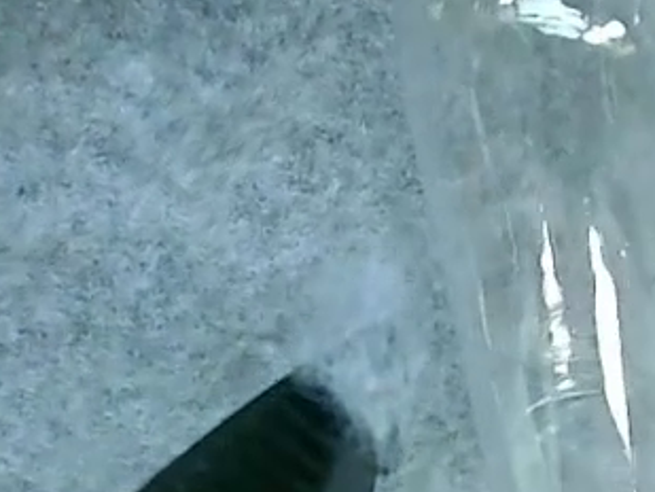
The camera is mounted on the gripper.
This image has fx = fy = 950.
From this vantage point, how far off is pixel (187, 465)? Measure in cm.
It's about 10.6cm away.

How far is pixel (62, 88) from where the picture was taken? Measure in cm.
Estimated at 17.8cm.

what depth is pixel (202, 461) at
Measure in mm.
About 106mm from the camera.

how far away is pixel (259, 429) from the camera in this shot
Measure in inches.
Roughly 4.4in from the viewpoint.

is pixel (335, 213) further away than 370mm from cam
No

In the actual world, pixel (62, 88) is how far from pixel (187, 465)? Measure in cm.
Roughly 9.5cm in a straight line.

